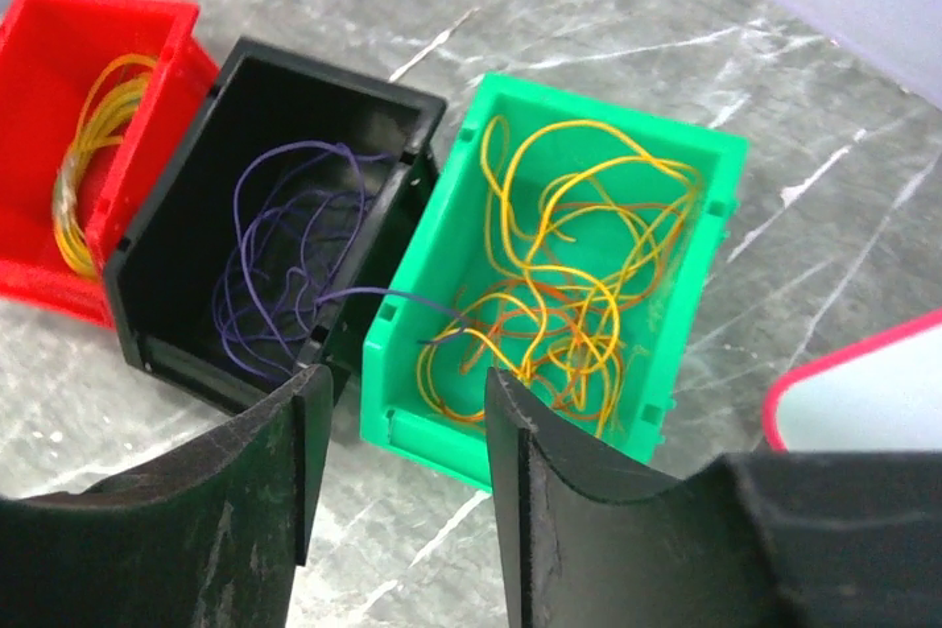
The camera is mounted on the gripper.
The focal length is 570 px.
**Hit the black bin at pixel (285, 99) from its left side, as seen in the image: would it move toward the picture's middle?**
Yes.

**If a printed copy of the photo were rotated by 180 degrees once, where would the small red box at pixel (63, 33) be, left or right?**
Right.

